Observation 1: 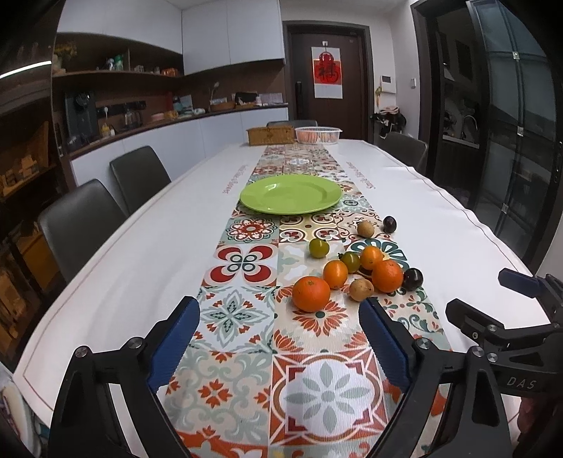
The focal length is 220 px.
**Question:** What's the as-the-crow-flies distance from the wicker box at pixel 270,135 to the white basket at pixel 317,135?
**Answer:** 26.0 cm.

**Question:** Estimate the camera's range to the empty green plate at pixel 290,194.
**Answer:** 48.7 cm.

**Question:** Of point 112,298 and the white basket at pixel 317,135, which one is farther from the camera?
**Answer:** The white basket at pixel 317,135.

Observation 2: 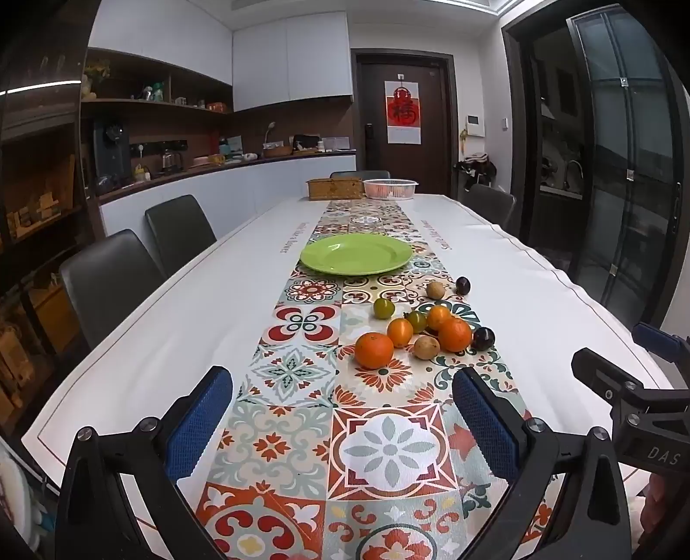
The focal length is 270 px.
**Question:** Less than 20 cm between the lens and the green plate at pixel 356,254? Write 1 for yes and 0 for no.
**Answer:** 0

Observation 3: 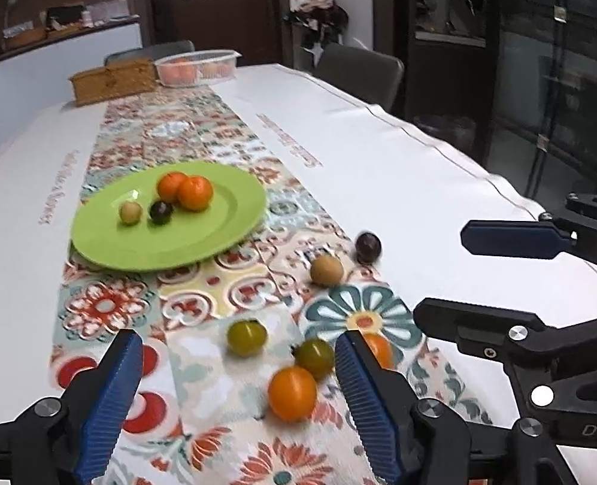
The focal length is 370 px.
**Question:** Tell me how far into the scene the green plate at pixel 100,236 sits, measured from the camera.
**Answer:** 35.4 cm.

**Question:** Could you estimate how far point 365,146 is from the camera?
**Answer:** 57.8 cm.

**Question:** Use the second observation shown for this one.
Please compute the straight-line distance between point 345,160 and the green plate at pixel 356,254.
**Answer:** 177.5 cm.

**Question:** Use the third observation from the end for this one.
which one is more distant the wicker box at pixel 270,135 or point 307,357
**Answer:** The wicker box at pixel 270,135.

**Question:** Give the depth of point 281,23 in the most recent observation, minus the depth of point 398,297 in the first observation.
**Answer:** 195.4 cm.

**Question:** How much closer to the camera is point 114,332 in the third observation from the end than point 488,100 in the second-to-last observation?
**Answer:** 159.6 cm.

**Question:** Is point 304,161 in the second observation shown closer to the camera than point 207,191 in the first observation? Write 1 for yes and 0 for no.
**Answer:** 0

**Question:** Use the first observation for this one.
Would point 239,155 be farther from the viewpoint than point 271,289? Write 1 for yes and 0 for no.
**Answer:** 1

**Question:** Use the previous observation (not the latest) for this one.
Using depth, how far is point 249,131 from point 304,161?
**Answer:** 73.1 cm.

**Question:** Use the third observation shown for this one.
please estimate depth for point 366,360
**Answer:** 10.1 cm.

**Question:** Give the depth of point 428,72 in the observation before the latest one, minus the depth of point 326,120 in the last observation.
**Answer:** 130.9 cm.

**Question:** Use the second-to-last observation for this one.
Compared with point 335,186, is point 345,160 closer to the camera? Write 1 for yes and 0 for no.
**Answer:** 0

